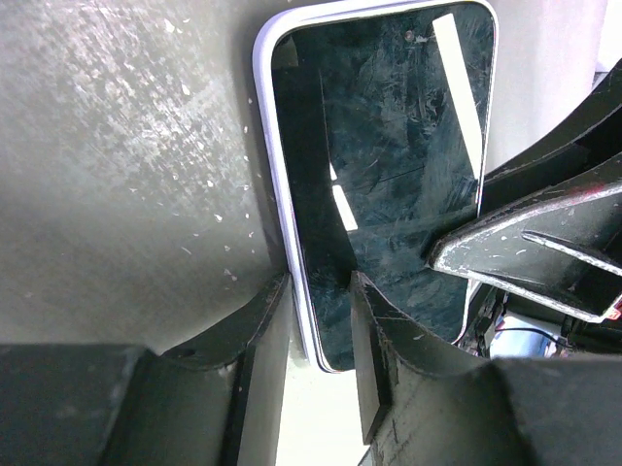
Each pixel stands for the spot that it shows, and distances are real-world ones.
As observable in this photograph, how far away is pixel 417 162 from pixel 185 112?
0.269 ft

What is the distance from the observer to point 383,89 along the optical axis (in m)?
0.123

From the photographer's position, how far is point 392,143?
13.3 centimetres

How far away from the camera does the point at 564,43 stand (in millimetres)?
308

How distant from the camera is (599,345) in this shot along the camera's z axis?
11.84 inches

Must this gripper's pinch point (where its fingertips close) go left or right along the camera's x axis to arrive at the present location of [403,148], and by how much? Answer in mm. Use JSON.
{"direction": "right", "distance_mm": 30}

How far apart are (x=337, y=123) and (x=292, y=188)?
26 mm

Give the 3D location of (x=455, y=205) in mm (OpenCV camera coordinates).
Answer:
(56, -11, 152)

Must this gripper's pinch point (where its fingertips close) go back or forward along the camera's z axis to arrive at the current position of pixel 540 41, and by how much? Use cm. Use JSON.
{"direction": "forward", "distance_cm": 12.1}

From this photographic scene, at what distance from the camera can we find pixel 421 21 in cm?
11.7

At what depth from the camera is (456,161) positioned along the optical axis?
0.143 metres

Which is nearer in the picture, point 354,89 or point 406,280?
point 354,89

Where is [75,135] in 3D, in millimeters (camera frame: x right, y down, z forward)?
(-55, -22, 85)

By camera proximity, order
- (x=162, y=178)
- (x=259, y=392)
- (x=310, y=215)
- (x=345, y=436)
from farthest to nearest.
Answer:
(x=345, y=436), (x=310, y=215), (x=162, y=178), (x=259, y=392)

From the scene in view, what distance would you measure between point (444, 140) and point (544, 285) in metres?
0.084

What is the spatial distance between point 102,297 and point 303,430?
0.142 meters

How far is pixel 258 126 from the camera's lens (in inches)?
4.74

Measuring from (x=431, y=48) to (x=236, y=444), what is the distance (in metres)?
0.122

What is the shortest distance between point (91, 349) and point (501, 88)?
276 mm

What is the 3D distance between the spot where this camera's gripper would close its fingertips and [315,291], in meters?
0.005

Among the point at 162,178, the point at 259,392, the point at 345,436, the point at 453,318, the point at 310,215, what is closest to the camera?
the point at 259,392

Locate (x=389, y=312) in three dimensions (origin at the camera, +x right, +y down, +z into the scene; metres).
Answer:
(0.020, 0.021, 0.101)

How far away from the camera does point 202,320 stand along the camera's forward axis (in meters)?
0.129

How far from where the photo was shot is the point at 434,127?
0.135 meters

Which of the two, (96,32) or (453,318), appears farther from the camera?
(453,318)

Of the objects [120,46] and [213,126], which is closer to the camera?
[120,46]

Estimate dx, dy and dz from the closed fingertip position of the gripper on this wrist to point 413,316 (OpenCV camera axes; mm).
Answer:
(44, 19, 25)
